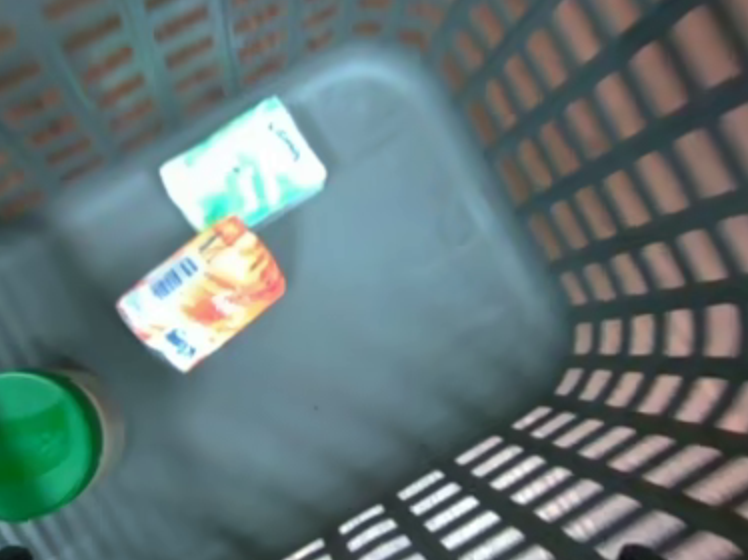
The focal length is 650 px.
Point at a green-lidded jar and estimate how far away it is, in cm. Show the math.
Position in the image: (21, 445)
Edges: (21, 371), (21, 523)
Span in the image = 523 - 371 = 152 px
Physical span ≈ 6.5 cm
Depth = focal length × physical span / span in the image = 650 × 6.5 / 152 = 27.8 cm
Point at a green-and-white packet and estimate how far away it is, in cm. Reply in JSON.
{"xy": [243, 165], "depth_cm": 33.8}
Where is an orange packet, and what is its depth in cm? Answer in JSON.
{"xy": [201, 293], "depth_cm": 31.6}
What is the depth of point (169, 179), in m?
0.34
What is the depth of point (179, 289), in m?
0.31
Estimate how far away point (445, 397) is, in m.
0.37
